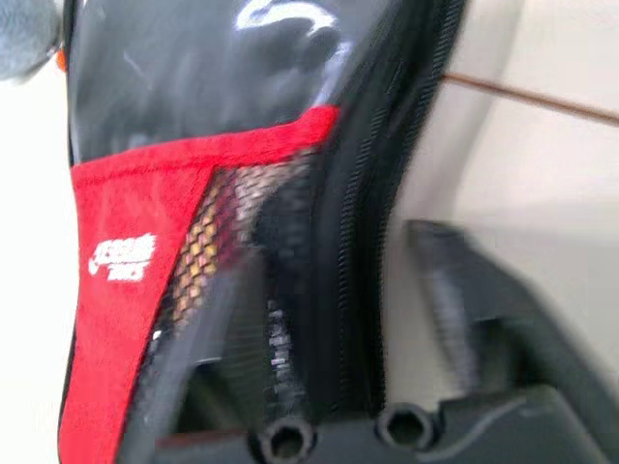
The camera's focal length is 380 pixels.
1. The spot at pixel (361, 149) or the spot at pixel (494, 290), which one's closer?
spot at pixel (494, 290)
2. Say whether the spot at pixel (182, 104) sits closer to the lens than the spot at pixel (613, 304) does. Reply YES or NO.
NO.
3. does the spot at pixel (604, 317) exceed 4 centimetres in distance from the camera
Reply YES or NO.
YES.
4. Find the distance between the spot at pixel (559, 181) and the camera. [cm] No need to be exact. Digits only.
10
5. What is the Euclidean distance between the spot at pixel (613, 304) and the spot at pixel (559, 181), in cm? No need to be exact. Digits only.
3
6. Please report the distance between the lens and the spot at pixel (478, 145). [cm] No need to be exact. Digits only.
11
